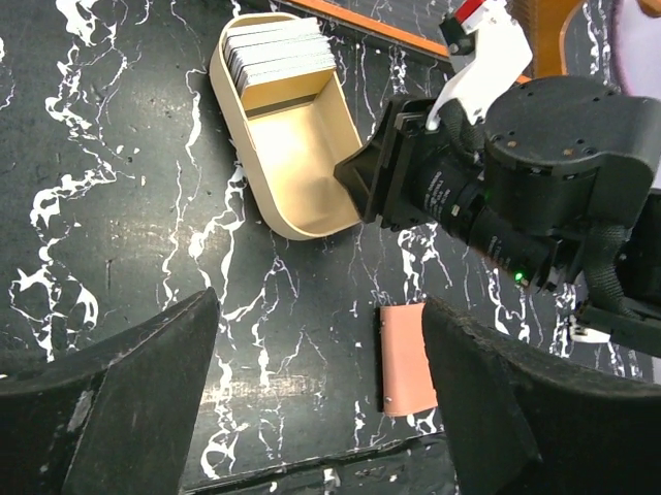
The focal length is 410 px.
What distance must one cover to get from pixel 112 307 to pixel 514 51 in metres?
0.320

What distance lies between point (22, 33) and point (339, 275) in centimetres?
30.8

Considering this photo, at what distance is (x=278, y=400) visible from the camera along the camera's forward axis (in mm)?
346

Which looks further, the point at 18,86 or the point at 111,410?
the point at 18,86

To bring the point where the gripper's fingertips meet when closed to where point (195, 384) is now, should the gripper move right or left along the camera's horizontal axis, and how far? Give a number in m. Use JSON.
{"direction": "left", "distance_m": 0.036}

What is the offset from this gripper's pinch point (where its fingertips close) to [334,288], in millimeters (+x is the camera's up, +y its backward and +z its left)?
(-17, -235, -12)

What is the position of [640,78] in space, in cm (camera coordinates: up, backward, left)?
(31.7, -73.7, -58.5)

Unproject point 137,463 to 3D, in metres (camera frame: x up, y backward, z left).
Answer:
(-0.044, -0.083, 0.039)

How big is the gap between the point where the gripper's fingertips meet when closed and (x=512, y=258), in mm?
138

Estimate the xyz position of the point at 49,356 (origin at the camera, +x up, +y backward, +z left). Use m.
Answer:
(-0.072, -0.271, 0.185)

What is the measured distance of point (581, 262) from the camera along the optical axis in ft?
0.696

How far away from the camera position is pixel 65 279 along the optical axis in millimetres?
280

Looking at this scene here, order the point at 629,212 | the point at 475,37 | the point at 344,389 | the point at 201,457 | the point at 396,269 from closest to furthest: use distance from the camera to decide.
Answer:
the point at 629,212
the point at 475,37
the point at 201,457
the point at 344,389
the point at 396,269

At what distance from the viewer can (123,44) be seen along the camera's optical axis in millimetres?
314

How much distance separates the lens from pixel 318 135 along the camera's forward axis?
0.384 metres

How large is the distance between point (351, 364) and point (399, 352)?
0.048 m

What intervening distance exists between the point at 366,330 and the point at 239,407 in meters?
0.139

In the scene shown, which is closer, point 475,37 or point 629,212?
point 629,212

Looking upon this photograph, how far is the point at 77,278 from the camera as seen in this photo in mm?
284

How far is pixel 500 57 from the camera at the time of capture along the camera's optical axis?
24.0 centimetres

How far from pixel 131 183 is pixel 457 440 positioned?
29.0cm

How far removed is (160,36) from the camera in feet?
1.079

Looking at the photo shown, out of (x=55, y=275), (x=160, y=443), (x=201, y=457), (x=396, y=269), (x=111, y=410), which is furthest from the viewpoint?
(x=396, y=269)

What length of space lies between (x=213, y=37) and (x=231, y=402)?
0.311 m

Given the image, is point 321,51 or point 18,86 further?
point 321,51

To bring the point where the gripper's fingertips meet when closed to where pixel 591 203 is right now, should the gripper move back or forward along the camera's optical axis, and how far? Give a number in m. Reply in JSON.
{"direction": "forward", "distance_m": 0.034}

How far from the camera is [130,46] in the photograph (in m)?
0.317
